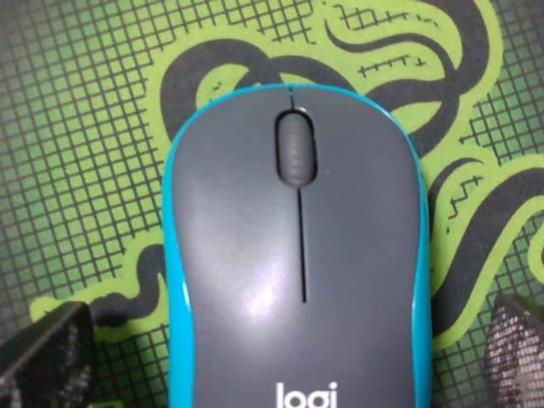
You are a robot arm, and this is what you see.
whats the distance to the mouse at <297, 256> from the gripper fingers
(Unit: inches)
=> Roughly 1.2 inches.
